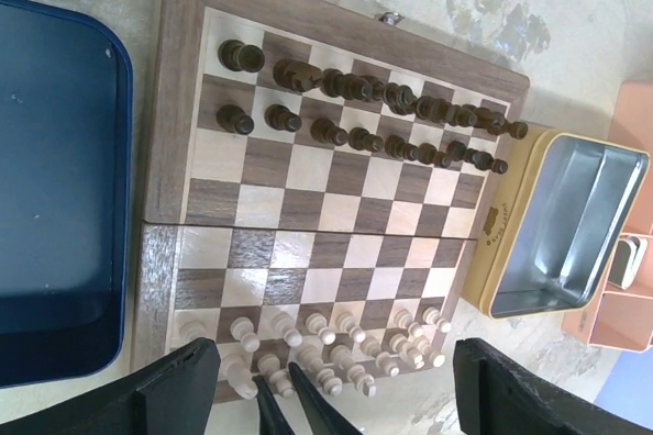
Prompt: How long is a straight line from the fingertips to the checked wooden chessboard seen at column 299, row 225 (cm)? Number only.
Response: 19.4

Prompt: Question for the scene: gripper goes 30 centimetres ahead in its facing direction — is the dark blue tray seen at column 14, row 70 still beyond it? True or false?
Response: False.

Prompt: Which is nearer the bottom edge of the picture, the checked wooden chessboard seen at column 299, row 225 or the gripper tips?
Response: The gripper tips.

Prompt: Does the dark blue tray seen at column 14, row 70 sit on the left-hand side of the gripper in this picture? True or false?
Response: True.

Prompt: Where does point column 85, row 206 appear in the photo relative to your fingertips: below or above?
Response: Above.

